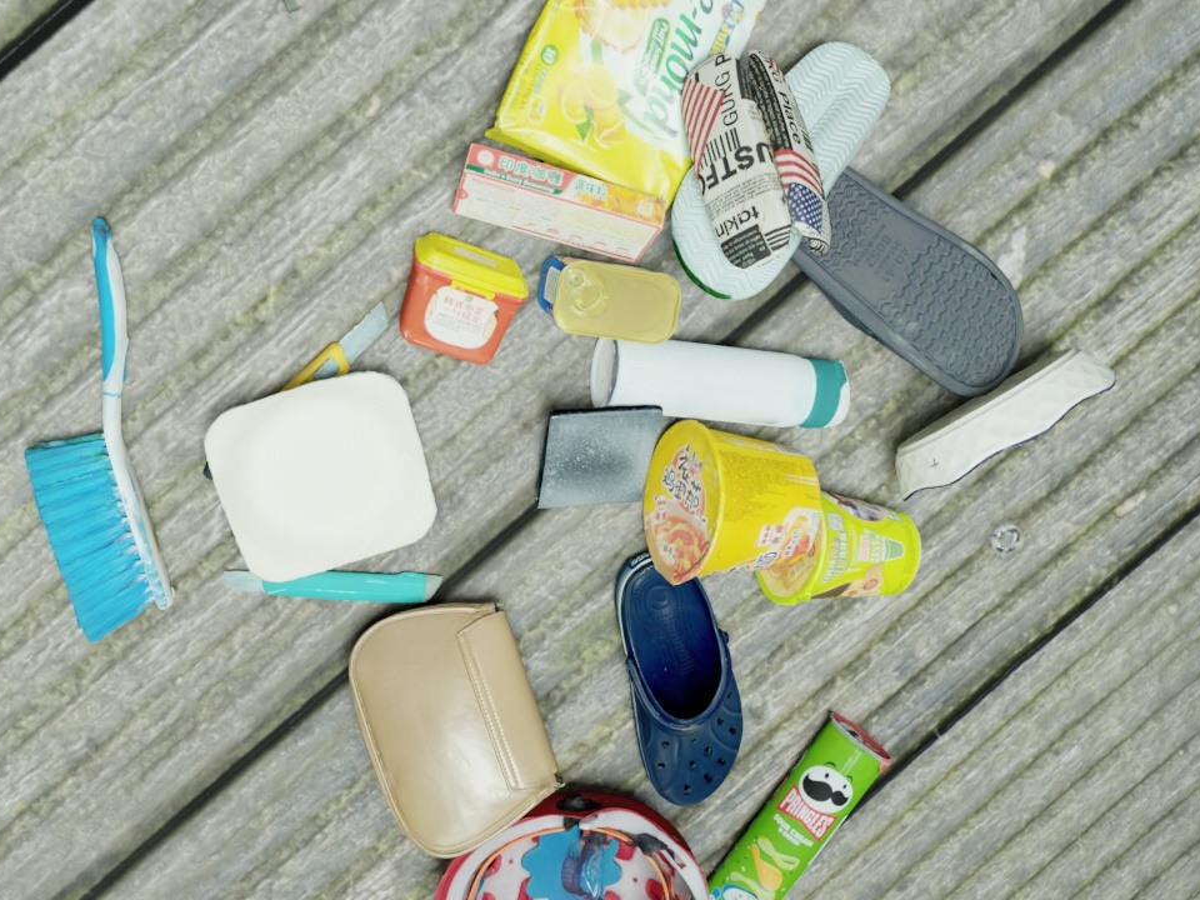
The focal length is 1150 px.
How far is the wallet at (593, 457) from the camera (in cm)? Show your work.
Opposite edges: (542, 457), (651, 457)
True size ≈ 9.3 cm
Apparent size = 651 - 542 = 109 px
Distance = focal length · true size / apparent size = 1150 · 9.3 / 109 = 98.1 cm
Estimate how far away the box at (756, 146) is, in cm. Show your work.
Opposite edges: (716, 55), (780, 253)
True size ≈ 15.6 cm
Apparent size = √((780 - 716)² + (253 - 55)²) = 208 px
Distance = focal length · true size / apparent size = 1150 · 15.6 / 208 = 86.2 cm
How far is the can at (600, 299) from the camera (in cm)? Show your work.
Opposite edges: (536, 290), (680, 310)
True size ≈ 11.7 cm
Apparent size = √((680 - 536)² + (310 - 290)²) = 145 px
Distance = focal length · true size / apparent size = 1150 · 11.7 / 145 = 92.8 cm
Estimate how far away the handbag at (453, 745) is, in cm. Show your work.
Opposite edges: (402, 612), (479, 845)
True size ≈ 21.0 cm
Apparent size = √((479 - 402)² + (845 - 612)²) = 245 px
Distance = focal length · true size / apparent size = 1150 · 21.0 / 245 = 98.6 cm
